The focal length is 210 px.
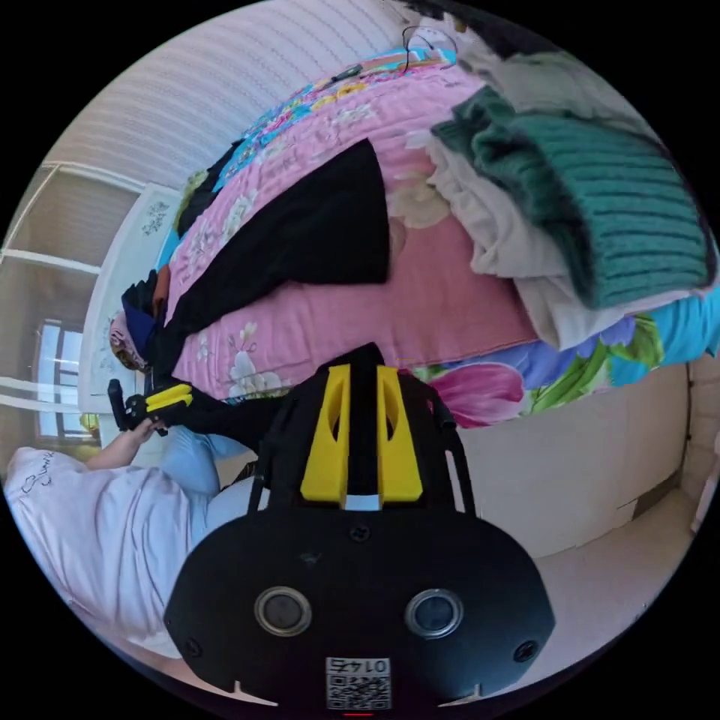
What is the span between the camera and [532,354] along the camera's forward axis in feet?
0.406

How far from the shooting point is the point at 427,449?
0.071 meters

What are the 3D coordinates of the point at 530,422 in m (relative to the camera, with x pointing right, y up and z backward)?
(0.499, -0.163, -0.493)

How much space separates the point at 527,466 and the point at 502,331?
2.069 ft

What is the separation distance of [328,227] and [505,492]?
0.792 meters

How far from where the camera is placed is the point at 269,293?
0.241 metres

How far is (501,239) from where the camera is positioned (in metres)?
0.082

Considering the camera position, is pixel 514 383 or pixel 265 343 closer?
pixel 514 383

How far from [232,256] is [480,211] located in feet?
1.241

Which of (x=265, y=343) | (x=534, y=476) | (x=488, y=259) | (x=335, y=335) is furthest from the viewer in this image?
(x=534, y=476)

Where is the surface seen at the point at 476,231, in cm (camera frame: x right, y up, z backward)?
(6.9, 8.2, -10.0)

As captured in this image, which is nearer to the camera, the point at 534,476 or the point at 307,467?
the point at 307,467

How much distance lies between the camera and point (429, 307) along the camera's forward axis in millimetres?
156

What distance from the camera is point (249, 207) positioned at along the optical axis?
0.332 m

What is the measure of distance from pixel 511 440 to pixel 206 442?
3.197 feet

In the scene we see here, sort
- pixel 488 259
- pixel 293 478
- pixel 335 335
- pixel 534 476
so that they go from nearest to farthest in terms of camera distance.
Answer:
pixel 293 478 < pixel 488 259 < pixel 335 335 < pixel 534 476

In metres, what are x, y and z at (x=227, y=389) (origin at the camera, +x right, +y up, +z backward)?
(-0.209, -0.034, -0.287)

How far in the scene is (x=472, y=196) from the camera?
0.100m

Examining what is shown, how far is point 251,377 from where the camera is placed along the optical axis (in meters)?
0.256

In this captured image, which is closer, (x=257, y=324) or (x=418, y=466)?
(x=418, y=466)

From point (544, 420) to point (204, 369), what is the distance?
2.838ft

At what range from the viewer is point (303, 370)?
213 millimetres

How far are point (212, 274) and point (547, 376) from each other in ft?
1.741
